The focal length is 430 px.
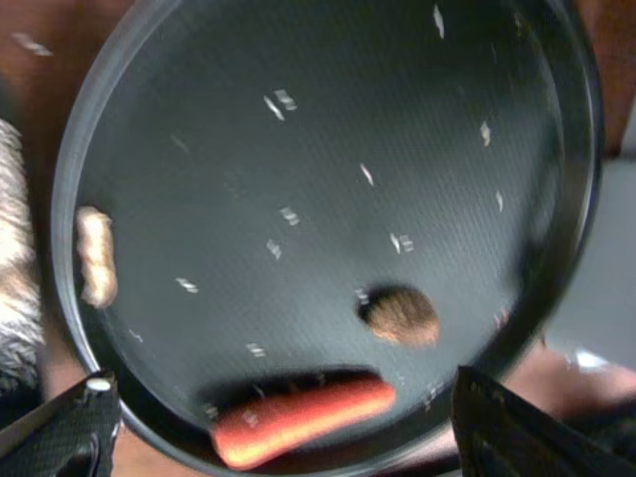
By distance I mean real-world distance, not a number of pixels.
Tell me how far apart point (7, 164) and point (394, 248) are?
22.2cm

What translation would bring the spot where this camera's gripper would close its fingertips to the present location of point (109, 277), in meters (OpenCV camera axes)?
(-0.101, -0.014, 0.121)

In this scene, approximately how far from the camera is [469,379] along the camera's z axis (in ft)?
0.296

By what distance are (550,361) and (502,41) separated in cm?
29.6

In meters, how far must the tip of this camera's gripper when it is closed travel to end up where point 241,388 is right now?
0.196

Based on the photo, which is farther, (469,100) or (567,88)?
(567,88)

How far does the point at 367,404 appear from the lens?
301 mm

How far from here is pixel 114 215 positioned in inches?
8.29

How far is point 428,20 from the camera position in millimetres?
248

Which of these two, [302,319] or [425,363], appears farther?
[425,363]

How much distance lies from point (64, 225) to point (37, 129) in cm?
4.6

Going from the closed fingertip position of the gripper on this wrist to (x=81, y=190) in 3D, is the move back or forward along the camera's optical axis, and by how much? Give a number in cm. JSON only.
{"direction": "forward", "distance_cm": 10.0}

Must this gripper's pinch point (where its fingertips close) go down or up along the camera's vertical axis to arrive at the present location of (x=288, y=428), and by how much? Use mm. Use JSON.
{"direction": "down", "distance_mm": 83}

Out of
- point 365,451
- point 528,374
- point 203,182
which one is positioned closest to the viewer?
point 203,182

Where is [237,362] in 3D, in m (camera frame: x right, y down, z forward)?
(-0.051, 0.078, 0.268)

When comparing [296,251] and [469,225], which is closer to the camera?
[296,251]

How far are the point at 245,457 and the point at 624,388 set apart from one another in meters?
0.450

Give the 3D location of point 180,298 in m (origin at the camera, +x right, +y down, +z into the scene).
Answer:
(-0.078, 0.034, 0.239)

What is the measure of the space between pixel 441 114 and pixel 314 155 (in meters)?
0.088

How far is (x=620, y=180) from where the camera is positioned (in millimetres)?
339

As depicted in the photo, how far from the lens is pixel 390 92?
0.829ft

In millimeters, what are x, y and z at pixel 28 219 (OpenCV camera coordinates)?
(-140, -9, 197)

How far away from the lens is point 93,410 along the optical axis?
81 millimetres

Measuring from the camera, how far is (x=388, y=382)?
0.328m

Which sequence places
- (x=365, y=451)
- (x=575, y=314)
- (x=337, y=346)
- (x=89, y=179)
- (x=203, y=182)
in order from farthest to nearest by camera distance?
1. (x=575, y=314)
2. (x=365, y=451)
3. (x=337, y=346)
4. (x=203, y=182)
5. (x=89, y=179)

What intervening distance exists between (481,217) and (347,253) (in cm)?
10.7

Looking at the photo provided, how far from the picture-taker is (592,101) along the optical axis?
302mm
